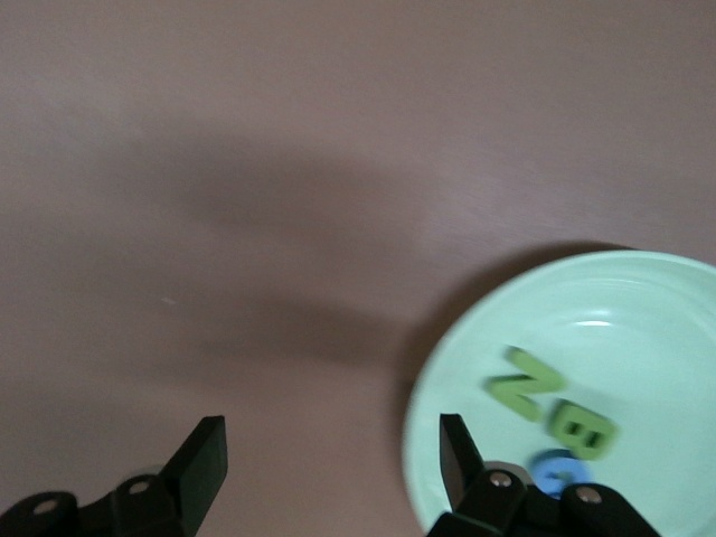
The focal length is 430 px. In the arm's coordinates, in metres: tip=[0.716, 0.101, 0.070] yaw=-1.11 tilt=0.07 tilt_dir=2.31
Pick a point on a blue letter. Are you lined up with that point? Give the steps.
Blue letter: pixel (555, 469)
Going straight down, the gripper lands at: (347, 363)
Gap right in the image ≈ 0.111 m
Gap up in the image ≈ -0.056 m
Image right, in the arm's axes = (cos(yaw), sin(yaw)) = (cos(-1.11), sin(-1.11)) = (0.445, -0.896)
Image up, in the arm's axes = (-sin(yaw), cos(yaw)) = (0.896, 0.445)
Move = gap right * image right + gap up * image up = 0.111 * (0.445, -0.896) + (-0.056) * (0.896, 0.445) = (-0.001, -0.124) m
New position = tip + move = (0.716, 0.101) + (-0.001, -0.124) = (0.715, -0.023) m
Distance to move = sqrt((-0.001)^2 + (-0.124)^2) = 0.124 m
Lined up (within 0.02 m)? 0.124 >= 0.02, so no
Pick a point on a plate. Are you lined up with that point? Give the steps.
Plate: pixel (625, 324)
Going straight down, the gripper lands at: (347, 363)
Gap right in the image ≈ 0.144 m
Gap up in the image ≈ 0.022 m
Image right, in the arm's axes = (cos(yaw), sin(yaw)) = (cos(-1.11), sin(-1.11)) = (0.445, -0.896)
Image up, in the arm's axes = (-sin(yaw), cos(yaw)) = (0.896, 0.445)
Move = gap right * image right + gap up * image up = 0.144 * (0.445, -0.896) + 0.022 * (0.896, 0.445) = (0.084, -0.119) m
New position = tip + move = (0.716, 0.101) + (0.084, -0.119) = (0.800, -0.018) m
Distance to move = sqrt(0.084^2 + (-0.119)^2) = 0.146 m
Lined up (within 0.02 m)? 0.146 >= 0.02, so no
